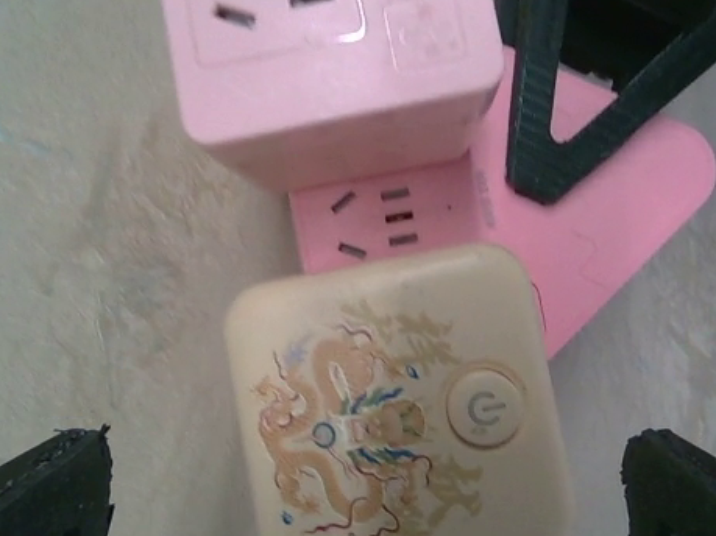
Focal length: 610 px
Give me the range from the camera to pixel (269,220). (Unit: inches) Roughly is fine.
Answer: 8 inches
What depth does the camera see pixel (618,516) at, in inches? Roughly is fine.
Answer: 9 inches
Looking at this photo, what's the depth of pixel (114,379), in inches? Roughly is fine.
Answer: 7 inches
Camera distance of pixel (127,67), in inches? Roughly is fine.
Answer: 7 inches
What's the camera's distance to pixel (150,496), in inches? Roughly is fine.
Answer: 7 inches
What's the straight distance from pixel (127,67) over to pixel (262,360), in inches? Roughly is fine.
Answer: 5 inches
What is the distance between the camera and pixel (262,360), in inches? Roughly is fine.
Answer: 4 inches
Estimate depth: pixel (211,371). (Unit: inches) Roughly is fine.
Answer: 7 inches
